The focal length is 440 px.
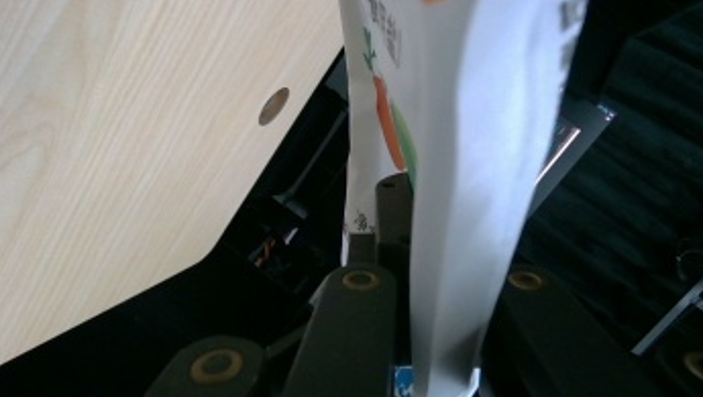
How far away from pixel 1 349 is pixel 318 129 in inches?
45.12

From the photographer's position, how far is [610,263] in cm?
187.4

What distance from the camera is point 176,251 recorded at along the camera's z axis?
51.6 centimetres

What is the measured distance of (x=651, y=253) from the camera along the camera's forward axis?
1823 millimetres

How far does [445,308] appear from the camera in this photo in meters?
0.065

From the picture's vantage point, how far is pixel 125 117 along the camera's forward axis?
0.287 m

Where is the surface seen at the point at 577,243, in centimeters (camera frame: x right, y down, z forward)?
(98.9, 19.6, 187.8)

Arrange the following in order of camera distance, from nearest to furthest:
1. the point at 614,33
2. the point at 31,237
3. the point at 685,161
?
the point at 31,237, the point at 614,33, the point at 685,161

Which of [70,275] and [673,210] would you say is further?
[673,210]

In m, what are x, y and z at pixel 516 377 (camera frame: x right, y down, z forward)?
(0.025, 0.027, 0.067)

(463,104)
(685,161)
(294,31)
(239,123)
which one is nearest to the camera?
(463,104)

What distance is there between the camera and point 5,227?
26.4 cm

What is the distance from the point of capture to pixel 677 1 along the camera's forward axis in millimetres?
1157

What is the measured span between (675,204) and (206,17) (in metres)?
2.052

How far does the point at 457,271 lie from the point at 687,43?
2052 mm

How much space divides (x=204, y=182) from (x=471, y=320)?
1.388 ft

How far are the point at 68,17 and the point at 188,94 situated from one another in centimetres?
12.0

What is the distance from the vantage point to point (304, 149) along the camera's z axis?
1446 mm

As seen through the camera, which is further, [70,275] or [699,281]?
[699,281]

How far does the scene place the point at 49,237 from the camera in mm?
305

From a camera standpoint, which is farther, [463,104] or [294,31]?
[294,31]

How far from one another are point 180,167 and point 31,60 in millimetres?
188

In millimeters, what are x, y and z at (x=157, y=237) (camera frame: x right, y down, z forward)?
(-189, 38, 450)
